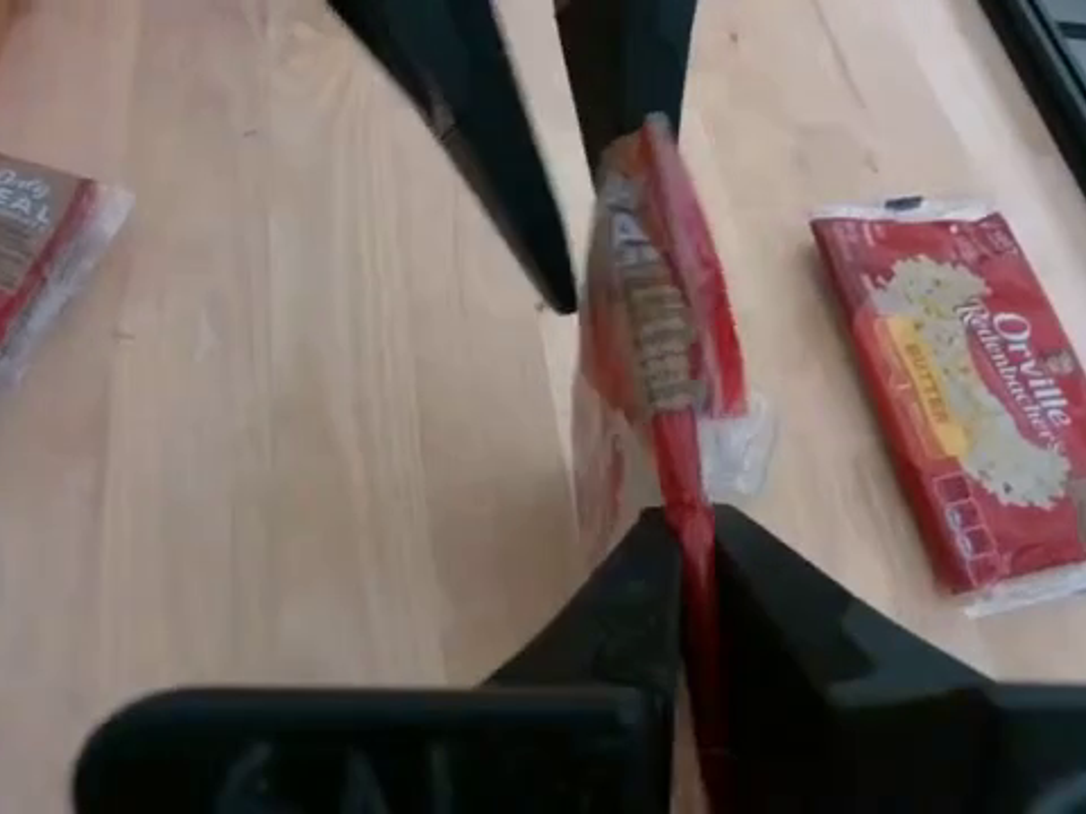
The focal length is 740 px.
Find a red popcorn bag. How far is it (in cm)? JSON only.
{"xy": [1041, 521], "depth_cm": 26.8}
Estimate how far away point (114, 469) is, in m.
0.21
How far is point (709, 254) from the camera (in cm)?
10.8
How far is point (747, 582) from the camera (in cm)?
7.9
